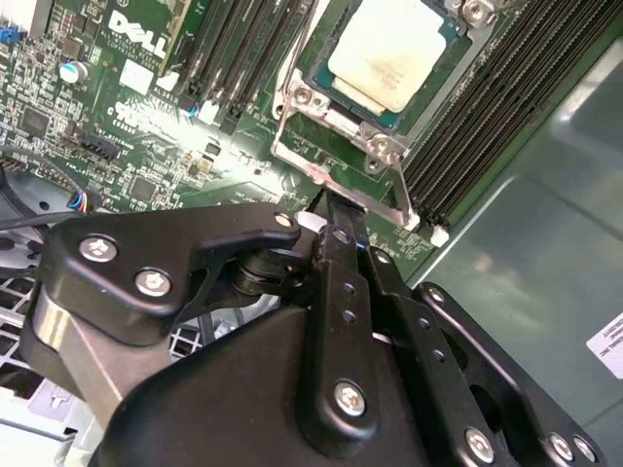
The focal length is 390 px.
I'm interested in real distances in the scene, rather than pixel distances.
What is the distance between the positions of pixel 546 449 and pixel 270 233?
0.08m

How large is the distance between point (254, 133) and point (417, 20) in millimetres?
93

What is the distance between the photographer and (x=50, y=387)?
18.8 centimetres

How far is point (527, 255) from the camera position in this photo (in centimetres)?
17.6

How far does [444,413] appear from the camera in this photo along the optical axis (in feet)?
0.23

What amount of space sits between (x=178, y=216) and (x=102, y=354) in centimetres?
3.6

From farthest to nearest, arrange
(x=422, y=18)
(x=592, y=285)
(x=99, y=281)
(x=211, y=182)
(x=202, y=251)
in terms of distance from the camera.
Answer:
(x=211, y=182), (x=422, y=18), (x=592, y=285), (x=202, y=251), (x=99, y=281)

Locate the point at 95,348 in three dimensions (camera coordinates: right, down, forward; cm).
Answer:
(-3.7, 2.0, 6.5)

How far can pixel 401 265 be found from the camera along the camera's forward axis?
0.795ft

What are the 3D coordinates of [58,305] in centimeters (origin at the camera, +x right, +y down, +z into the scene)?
(-4.5, 1.3, 6.8)

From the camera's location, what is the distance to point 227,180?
21.2 cm

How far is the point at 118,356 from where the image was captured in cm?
6.6

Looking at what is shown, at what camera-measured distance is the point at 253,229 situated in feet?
0.34

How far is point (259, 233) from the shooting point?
10.3cm

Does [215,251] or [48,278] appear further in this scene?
[215,251]

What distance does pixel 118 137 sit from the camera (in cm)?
19.8

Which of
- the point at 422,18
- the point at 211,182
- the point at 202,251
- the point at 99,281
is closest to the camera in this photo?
the point at 99,281

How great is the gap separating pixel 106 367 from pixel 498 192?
208mm

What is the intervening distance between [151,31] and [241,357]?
16.7cm

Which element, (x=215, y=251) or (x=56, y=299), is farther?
(x=215, y=251)

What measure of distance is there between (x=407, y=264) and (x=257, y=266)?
0.502 ft

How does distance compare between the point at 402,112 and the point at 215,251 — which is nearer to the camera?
the point at 215,251

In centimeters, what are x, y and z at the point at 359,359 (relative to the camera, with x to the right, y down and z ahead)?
(0.9, 2.5, 7.3)
